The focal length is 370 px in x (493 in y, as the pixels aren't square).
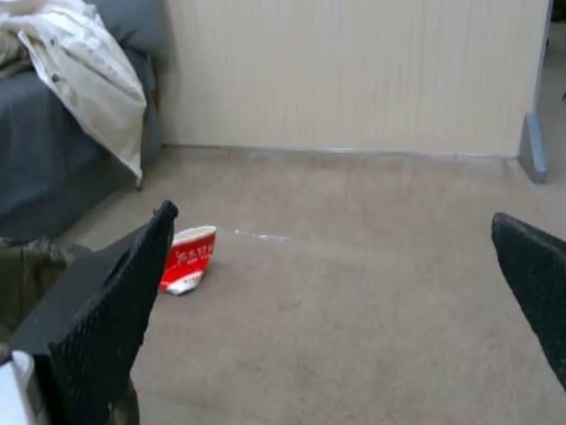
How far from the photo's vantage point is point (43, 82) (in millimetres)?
915

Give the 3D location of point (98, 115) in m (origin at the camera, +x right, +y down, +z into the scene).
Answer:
(-0.467, -0.183, 0.984)

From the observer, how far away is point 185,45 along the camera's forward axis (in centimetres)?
124.0

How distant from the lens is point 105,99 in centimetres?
99.4

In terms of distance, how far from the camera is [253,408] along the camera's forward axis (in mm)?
544

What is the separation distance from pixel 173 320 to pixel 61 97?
1.711 feet

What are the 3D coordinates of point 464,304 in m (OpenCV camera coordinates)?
(0.329, 0.125, 0.650)

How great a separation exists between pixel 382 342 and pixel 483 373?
156 millimetres

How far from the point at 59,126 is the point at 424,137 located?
98.1 cm

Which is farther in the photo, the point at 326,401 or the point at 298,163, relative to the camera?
the point at 298,163

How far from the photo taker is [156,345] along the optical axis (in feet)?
2.18

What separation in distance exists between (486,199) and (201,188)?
2.556 ft

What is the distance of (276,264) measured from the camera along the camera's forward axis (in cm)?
80.5

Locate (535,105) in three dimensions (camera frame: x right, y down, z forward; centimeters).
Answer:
(71.8, -22.7, 101.6)

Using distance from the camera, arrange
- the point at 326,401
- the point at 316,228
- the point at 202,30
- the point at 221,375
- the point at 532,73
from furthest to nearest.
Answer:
1. the point at 202,30
2. the point at 532,73
3. the point at 316,228
4. the point at 221,375
5. the point at 326,401

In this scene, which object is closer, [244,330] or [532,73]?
[244,330]

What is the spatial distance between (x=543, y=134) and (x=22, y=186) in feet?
4.85

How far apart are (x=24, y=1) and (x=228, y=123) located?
592 mm

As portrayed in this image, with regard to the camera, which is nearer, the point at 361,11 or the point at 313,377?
the point at 313,377

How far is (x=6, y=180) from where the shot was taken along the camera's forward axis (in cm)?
81.8

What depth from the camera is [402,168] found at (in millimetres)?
1092

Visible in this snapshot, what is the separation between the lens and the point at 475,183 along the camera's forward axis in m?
0.98

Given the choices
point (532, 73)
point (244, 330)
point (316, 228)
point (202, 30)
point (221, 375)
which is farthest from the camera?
point (202, 30)
